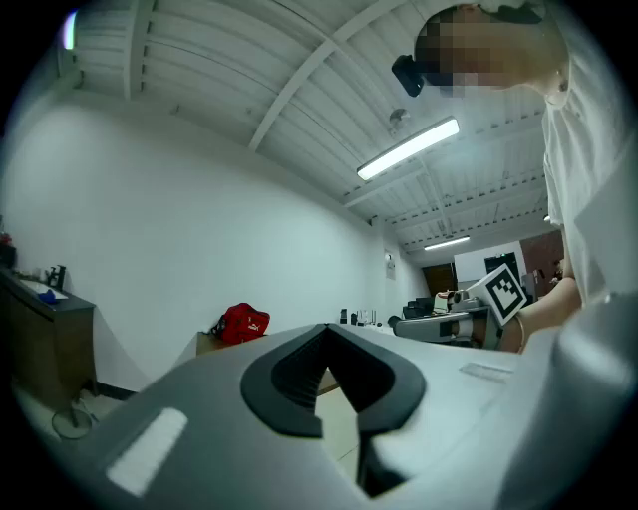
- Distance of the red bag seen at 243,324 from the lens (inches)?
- Estimated at 38.1in.
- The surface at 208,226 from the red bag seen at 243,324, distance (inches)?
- Around 33.3in.
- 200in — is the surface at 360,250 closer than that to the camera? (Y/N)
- Y
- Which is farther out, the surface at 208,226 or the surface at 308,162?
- That's the surface at 308,162.
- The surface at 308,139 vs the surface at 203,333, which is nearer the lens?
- The surface at 203,333 sits closer.
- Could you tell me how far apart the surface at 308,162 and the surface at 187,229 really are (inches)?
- They're about 64.9in apart.
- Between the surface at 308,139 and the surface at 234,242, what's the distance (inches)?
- Around 56.5in.
